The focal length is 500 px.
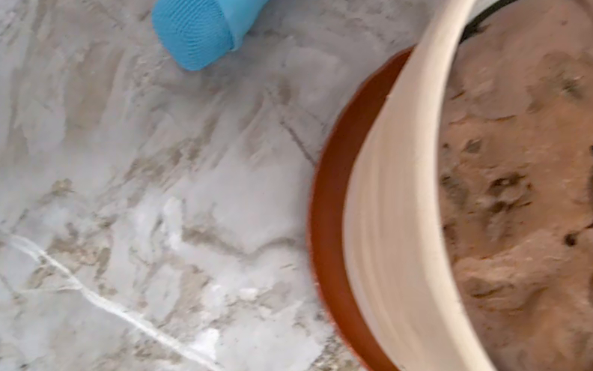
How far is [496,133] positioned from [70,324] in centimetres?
25.3

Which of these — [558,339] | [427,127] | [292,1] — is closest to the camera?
[427,127]

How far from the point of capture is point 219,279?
30.4 centimetres

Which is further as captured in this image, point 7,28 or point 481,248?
point 7,28

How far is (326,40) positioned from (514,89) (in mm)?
147

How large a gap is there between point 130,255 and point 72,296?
0.04 meters

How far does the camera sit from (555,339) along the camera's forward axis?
19.7 centimetres

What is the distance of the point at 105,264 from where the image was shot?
0.30 meters

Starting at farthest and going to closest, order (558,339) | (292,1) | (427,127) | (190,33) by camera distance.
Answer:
1. (292,1)
2. (190,33)
3. (558,339)
4. (427,127)

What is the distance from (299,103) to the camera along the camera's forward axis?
12.91 inches

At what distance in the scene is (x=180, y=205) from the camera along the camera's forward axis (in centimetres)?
31.1

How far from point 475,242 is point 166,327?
7.35 inches

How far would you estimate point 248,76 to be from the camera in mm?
329

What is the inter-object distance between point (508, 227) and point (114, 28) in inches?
10.15

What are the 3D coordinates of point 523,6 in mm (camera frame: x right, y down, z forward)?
(92, -65, 223)

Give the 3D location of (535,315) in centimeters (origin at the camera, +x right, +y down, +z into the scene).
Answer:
(9.5, 4.9, 19.8)

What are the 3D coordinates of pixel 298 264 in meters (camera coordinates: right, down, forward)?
(0.001, 0.048, 0.309)

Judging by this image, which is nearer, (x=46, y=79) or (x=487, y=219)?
(x=487, y=219)

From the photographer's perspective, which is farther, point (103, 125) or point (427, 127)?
point (103, 125)

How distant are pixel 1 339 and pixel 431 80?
0.28 meters

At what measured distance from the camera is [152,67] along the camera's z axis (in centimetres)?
32.7

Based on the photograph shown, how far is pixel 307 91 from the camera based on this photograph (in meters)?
0.33

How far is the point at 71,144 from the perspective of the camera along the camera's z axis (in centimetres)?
31.4
